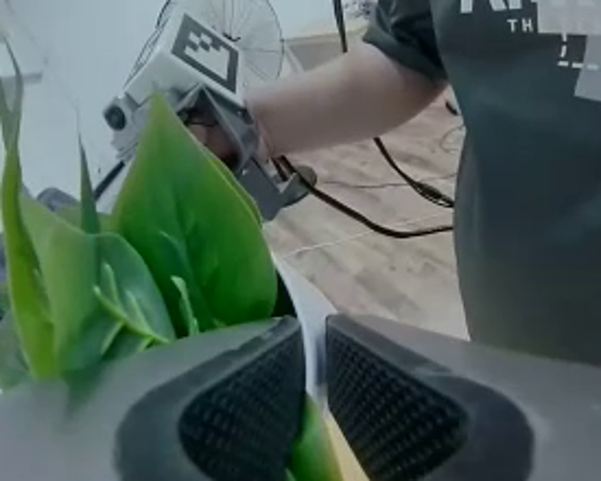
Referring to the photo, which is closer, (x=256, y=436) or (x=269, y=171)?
(x=256, y=436)

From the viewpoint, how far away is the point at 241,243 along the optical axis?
0.111 m

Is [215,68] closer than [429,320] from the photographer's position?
Yes

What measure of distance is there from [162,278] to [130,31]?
8.813ft

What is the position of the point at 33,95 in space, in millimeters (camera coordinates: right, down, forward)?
(-1703, -817, 1611)

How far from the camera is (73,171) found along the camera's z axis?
5.931ft

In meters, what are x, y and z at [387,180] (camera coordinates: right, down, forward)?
(0.538, -0.357, 1.956)

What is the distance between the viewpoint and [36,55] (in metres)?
1.692

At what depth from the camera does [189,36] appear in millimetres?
193

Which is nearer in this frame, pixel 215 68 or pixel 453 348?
pixel 453 348

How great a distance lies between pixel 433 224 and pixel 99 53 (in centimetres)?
253.1

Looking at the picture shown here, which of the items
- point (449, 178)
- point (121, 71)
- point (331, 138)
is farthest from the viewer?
point (121, 71)

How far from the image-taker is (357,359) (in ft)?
0.319

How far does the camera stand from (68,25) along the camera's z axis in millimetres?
1755

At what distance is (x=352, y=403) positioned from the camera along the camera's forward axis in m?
0.105

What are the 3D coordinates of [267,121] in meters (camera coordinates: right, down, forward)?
(-0.032, -0.114, 0.301)

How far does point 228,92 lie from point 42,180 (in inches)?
66.72

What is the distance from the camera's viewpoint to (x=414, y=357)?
8.2cm

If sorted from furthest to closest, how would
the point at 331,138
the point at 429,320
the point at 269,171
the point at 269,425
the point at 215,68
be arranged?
the point at 429,320 > the point at 331,138 > the point at 269,171 > the point at 215,68 > the point at 269,425

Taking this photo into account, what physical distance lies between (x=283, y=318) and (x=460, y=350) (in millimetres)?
56

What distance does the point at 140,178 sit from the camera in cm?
10.3

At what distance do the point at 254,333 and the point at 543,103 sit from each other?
15.8 centimetres

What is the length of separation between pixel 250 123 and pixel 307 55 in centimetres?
279.3
